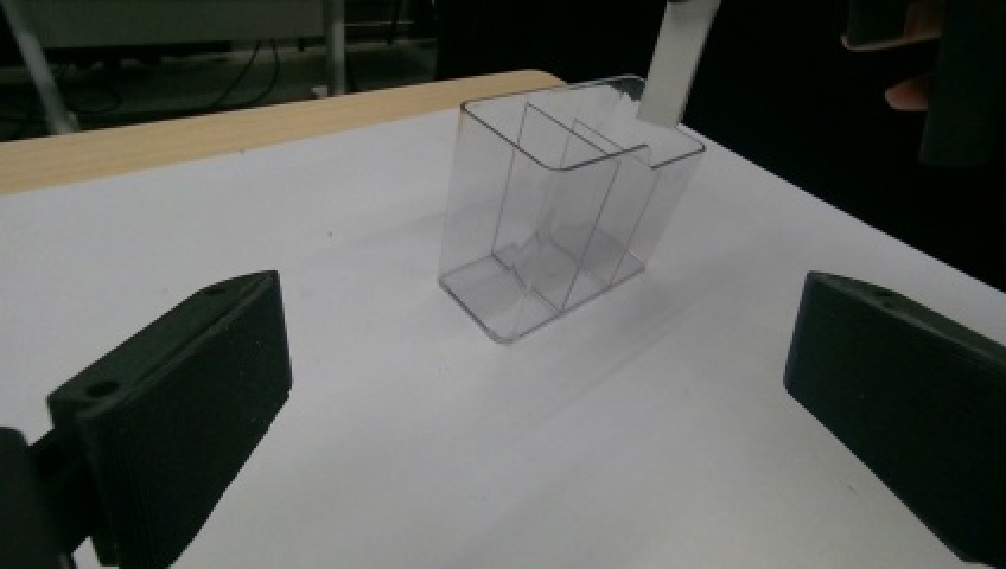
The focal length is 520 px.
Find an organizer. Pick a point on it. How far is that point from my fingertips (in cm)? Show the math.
Where the fingertips would meet: pixel (547, 318), depth ≈ 11.4 cm
Organizer: pixel (570, 174), depth ≈ 19.9 cm
Ahead = object depth - fingertip depth = 19.9 - 11.4 = 8.5 cm
Right of the fingertips ≈ 1.6 cm
Down from the fingertips ≈ -5.0 cm
Total distance = √(ahead² + right² + down²) = √(8.5² + 1.6² + (-5.0)²) = 10.0 cm
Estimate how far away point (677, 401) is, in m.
0.25
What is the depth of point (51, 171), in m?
0.33
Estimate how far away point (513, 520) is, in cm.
19.6
